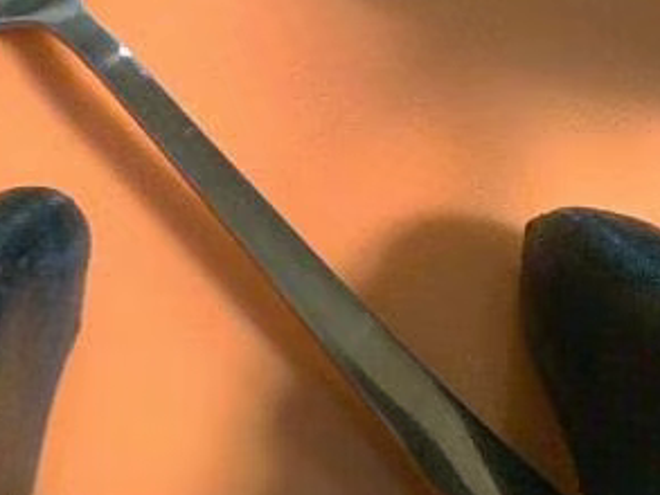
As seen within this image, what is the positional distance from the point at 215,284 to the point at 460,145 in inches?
1.36

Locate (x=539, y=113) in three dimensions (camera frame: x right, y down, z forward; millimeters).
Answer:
(26, -17, 116)

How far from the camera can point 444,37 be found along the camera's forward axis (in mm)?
119

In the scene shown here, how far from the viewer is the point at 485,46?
0.119 m

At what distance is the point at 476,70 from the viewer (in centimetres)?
11.8

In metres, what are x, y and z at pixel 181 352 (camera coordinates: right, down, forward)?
(-0.017, 0.012, 0.101)

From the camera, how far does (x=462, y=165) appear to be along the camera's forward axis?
0.365ft

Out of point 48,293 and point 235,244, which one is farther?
point 235,244

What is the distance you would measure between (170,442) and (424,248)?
0.035m

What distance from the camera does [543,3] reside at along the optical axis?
122mm

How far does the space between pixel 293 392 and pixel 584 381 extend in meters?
0.029

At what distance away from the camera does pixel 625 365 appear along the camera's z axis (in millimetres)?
83

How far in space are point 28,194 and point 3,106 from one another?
0.072 feet

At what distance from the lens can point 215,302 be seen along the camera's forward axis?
10.3 cm

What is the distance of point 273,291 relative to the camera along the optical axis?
10.4cm

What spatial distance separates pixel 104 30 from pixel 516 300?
6.0 cm

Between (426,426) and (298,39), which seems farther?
(298,39)

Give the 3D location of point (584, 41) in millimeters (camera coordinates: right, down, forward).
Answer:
(33, -27, 121)

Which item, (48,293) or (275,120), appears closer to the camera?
(48,293)

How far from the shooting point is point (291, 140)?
0.110m
